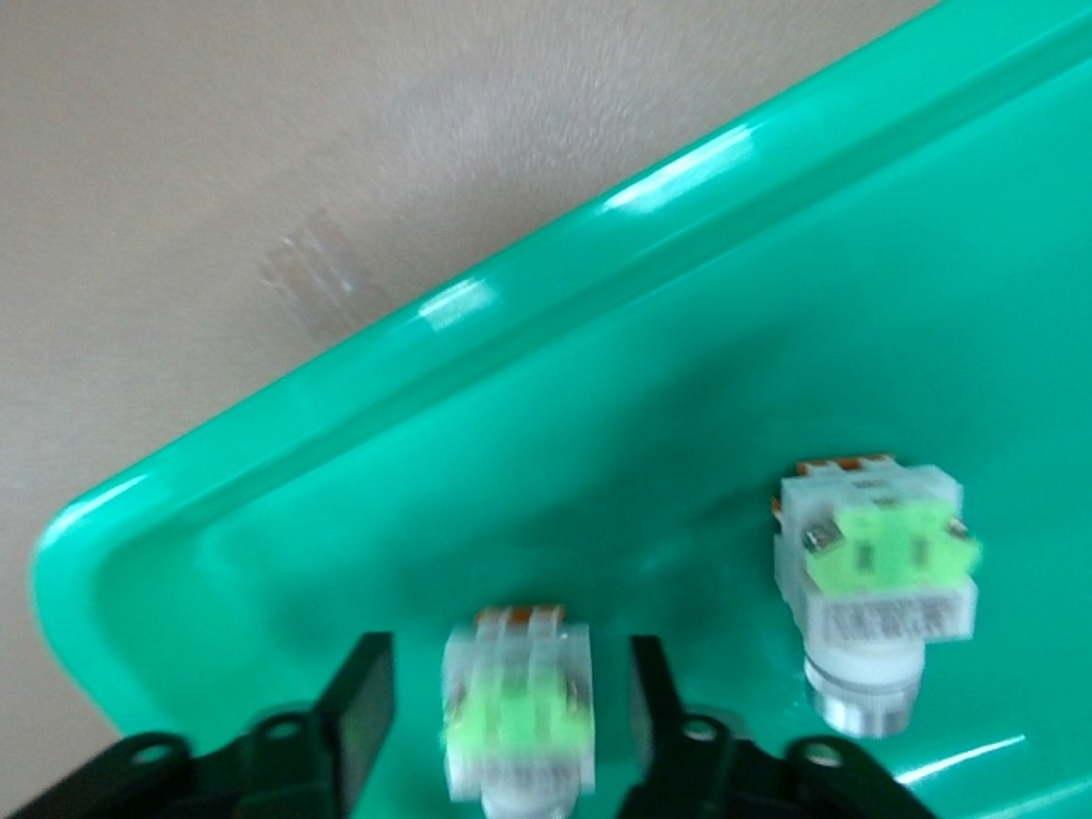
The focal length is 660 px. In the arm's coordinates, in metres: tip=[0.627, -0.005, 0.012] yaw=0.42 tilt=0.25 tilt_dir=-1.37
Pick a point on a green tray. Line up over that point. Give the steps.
Green tray: at (850, 273)
Where the gripper would land: (509, 666)
Error right in the picture ≈ 0.079 m
Error up in the picture ≈ 0.093 m
Picture right, in the arm's axes = (cos(yaw), sin(yaw)) = (cos(0.42), sin(0.42)) = (0.913, 0.408)
Picture up, in the arm's axes = (-sin(yaw), cos(yaw)) = (-0.408, 0.913)
Move = error right × picture right + error up × picture up = 0.079 × (0.913, 0.408) + 0.093 × (-0.408, 0.913) = (0.034, 0.117) m
Goal = tip + move = (0.627, -0.005) + (0.034, 0.117) = (0.661, 0.112) m
Length of the move = √(0.034² + 0.117²) = 0.122 m
Lined up before moving (within 0.02 m)? 0.122 ≥ 0.02, so no
